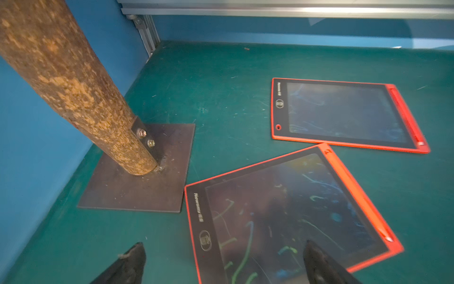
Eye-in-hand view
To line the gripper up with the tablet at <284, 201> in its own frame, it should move 7.6 centimetres right and 5.2 centimetres down.
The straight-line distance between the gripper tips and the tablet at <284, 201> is 12.9 centimetres.
